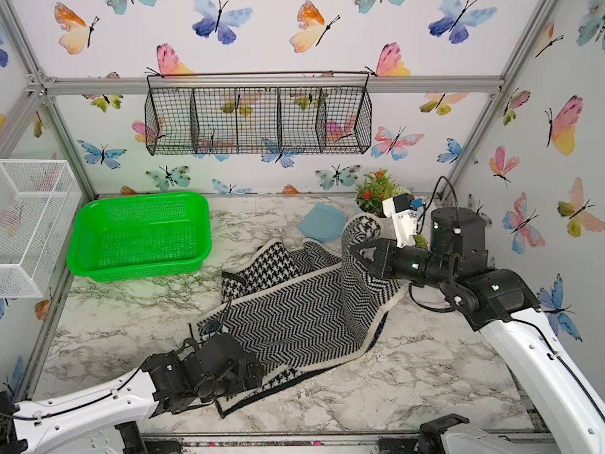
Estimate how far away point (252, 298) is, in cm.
93.4
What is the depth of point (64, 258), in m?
0.994
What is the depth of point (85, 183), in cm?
119.8
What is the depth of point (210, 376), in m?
0.622
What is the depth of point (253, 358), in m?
0.730
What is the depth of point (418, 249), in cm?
60.2
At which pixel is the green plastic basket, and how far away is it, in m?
(117, 238), 1.123 m
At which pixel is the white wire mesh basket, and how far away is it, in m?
(15, 221), 0.779 m
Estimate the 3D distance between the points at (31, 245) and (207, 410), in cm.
50.2
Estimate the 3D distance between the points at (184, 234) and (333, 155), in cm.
49.6
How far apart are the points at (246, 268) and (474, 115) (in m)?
0.771
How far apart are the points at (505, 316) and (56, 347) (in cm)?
92.6
